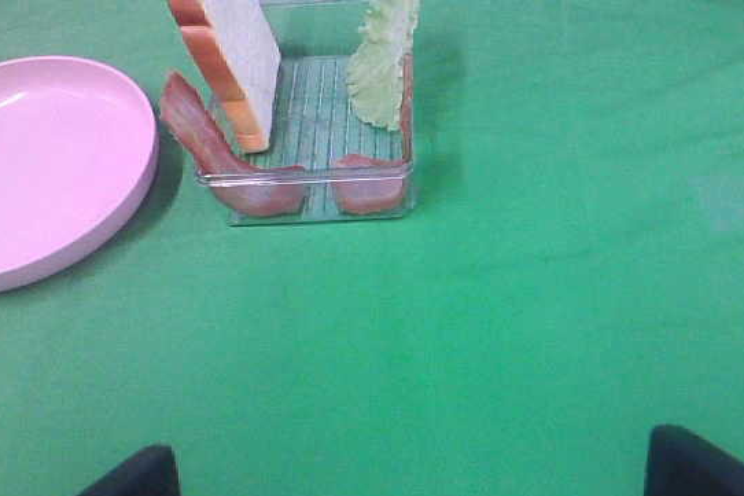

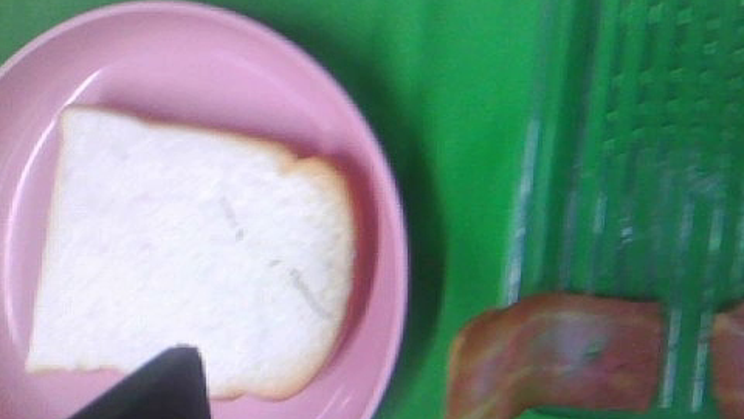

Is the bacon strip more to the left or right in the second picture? right
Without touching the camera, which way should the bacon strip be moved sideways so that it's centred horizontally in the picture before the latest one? right
